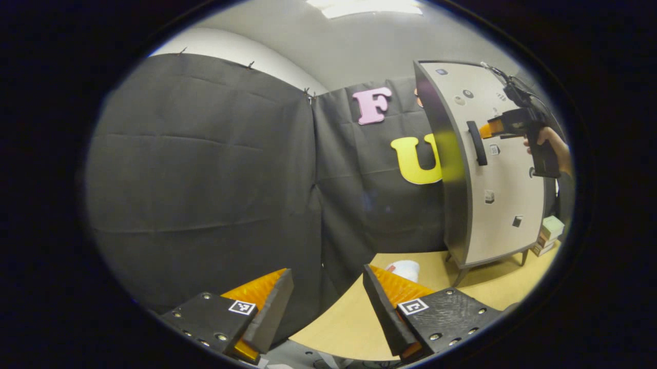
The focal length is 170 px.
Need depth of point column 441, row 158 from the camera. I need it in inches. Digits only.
24.3

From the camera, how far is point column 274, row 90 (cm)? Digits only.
92.7

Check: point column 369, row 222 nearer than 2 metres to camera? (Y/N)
Y.

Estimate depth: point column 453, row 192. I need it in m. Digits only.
0.503

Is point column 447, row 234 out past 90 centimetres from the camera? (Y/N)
N.

